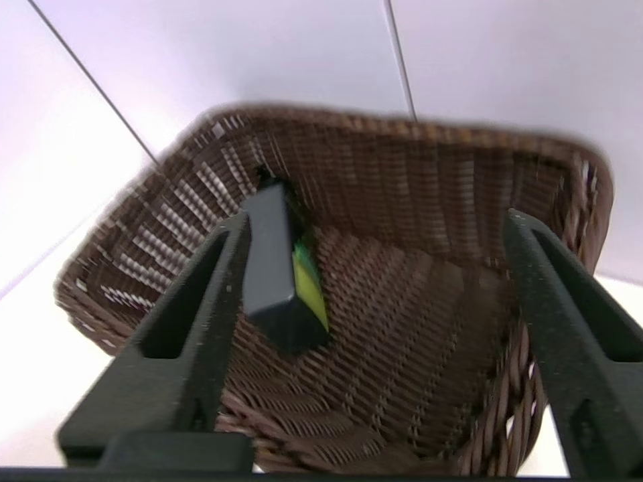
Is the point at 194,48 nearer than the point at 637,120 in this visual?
No

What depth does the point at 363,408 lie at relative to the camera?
300 mm

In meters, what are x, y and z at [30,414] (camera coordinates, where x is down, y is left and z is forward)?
(0.144, 0.240, 0.365)

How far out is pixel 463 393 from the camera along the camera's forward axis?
11.19 inches

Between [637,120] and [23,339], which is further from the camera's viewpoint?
[23,339]

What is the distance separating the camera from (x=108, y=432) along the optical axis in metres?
0.068

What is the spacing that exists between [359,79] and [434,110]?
57 mm

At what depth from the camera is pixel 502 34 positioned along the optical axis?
0.761 ft

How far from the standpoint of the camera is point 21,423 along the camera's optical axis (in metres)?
0.361

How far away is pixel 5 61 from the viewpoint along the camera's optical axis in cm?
43.0

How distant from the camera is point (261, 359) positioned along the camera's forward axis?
0.351 meters

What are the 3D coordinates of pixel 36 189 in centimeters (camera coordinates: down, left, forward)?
(-5.6, 31.0, 48.4)

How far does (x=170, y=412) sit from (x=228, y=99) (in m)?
0.372

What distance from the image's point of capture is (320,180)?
389 mm

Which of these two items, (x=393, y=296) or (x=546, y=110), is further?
(x=393, y=296)

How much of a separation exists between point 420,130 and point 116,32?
30.9 centimetres

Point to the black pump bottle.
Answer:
[277,268]

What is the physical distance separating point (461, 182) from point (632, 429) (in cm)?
24.7
